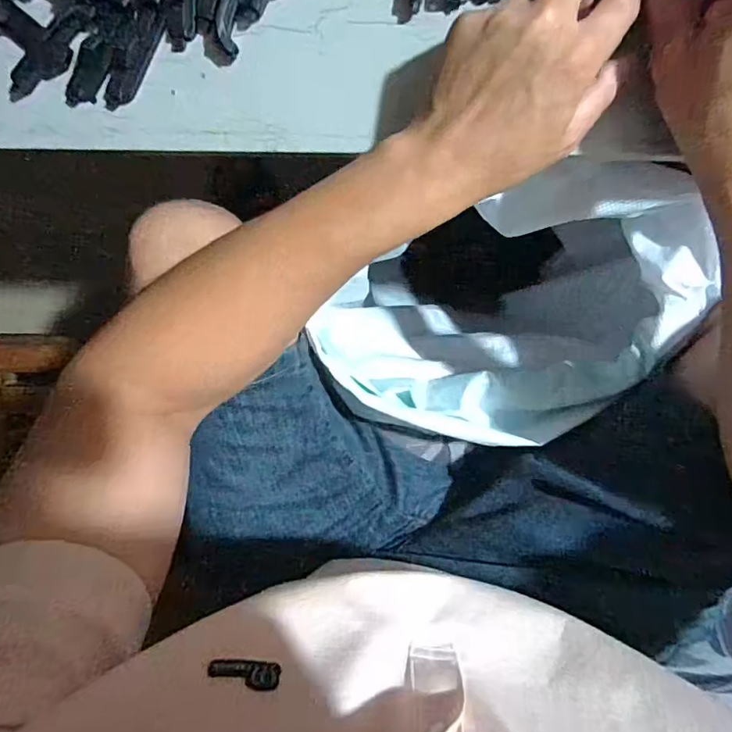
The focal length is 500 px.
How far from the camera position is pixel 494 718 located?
25.6 centimetres

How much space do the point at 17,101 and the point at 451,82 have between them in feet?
0.957

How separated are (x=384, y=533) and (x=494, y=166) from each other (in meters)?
0.349

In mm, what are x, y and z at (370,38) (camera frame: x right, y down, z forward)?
(3, -209, 300)

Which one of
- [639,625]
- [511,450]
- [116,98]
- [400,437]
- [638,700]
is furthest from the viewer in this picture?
[400,437]

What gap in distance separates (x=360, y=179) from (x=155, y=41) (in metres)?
0.173

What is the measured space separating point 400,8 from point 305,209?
144 mm

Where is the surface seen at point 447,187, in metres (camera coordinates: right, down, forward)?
(0.045, -0.098, 0.265)

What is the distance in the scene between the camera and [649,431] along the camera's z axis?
408 mm

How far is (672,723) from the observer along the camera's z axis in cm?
24.2

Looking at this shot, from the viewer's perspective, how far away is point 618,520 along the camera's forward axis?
1.326ft

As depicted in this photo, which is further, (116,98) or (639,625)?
(639,625)

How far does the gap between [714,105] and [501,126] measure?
10.6 centimetres

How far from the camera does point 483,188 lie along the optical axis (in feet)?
0.878

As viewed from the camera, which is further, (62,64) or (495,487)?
(495,487)

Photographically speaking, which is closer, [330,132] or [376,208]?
[376,208]

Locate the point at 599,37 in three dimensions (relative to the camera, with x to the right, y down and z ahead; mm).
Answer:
(117, -165, 231)

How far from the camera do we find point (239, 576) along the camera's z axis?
43.8 centimetres

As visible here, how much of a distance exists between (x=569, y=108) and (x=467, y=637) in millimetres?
288

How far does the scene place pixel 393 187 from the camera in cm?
26.5

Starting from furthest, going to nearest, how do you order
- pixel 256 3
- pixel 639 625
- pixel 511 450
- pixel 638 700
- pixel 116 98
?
pixel 511 450
pixel 639 625
pixel 116 98
pixel 256 3
pixel 638 700

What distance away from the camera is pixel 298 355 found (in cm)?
41.0

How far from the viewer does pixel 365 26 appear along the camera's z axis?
29.8 cm
